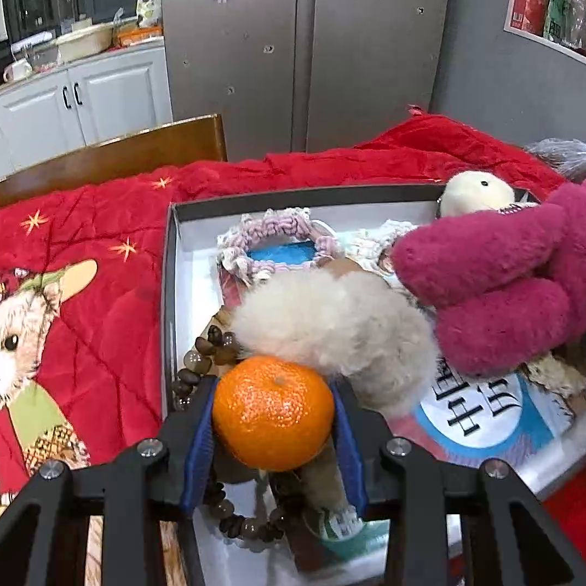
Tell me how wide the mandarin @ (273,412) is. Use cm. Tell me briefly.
The estimated width of the mandarin @ (273,412) is 3.6 centimeters.
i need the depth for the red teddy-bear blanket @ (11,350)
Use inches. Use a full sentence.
The distance between the lens and the red teddy-bear blanket @ (11,350) is 6.5 inches.
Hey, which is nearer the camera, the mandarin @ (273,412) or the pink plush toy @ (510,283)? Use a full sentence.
Measured from the camera, the closer of the mandarin @ (273,412) and the pink plush toy @ (510,283) is the mandarin.
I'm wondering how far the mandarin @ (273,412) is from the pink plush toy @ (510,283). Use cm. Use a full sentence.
A string stretched from the pink plush toy @ (510,283) to the mandarin @ (273,412) would measure 12.8 centimeters.
